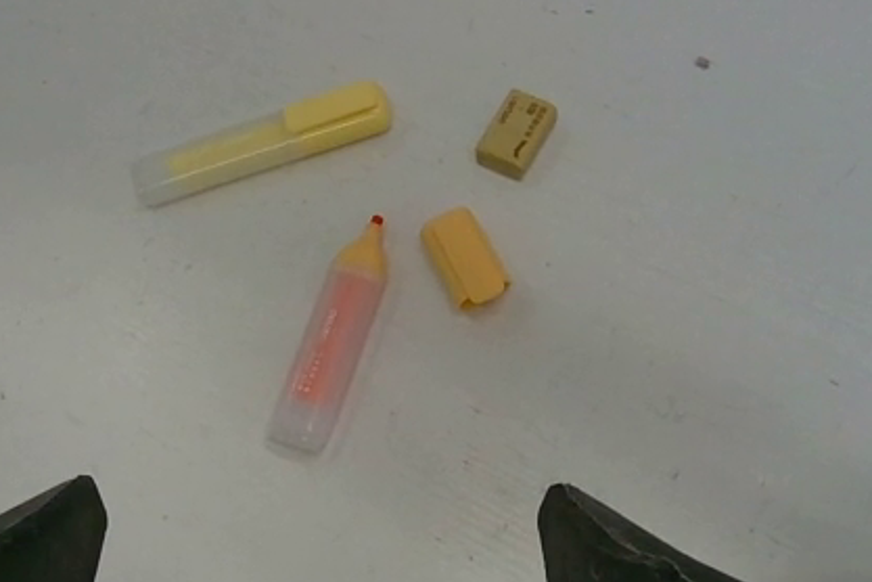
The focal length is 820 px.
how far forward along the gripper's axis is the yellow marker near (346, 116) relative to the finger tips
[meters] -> 0.240 meters
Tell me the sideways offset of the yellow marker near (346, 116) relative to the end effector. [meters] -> 0.001 meters to the right
